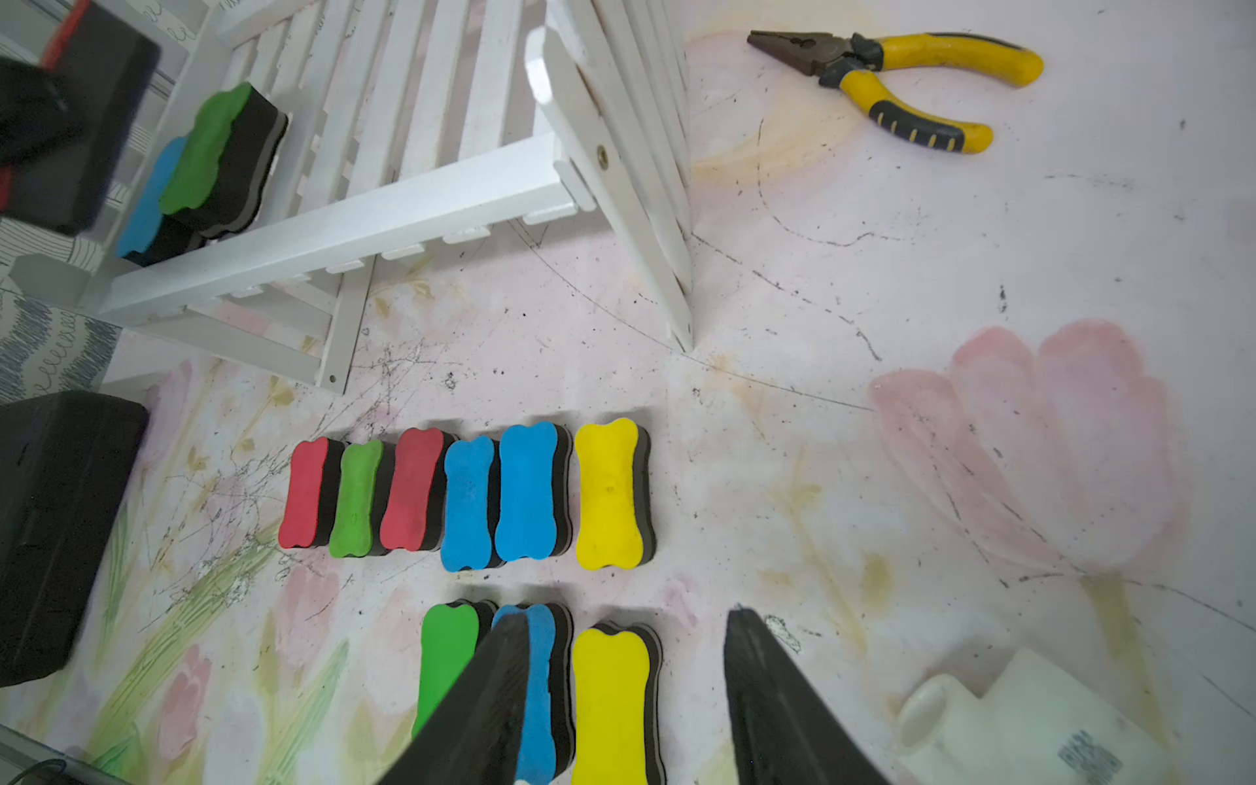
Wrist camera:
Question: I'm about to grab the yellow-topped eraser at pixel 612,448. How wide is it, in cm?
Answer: 3.6 centimeters

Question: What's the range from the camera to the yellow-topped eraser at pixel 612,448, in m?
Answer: 0.233 meters

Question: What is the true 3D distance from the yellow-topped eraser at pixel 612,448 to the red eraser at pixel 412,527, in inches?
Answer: 5.4 inches

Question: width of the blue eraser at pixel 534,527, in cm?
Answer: 3.8 centimeters

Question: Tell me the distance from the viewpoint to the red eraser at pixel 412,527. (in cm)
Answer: 26.9 centimeters

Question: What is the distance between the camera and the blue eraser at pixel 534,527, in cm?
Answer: 23.9 centimeters

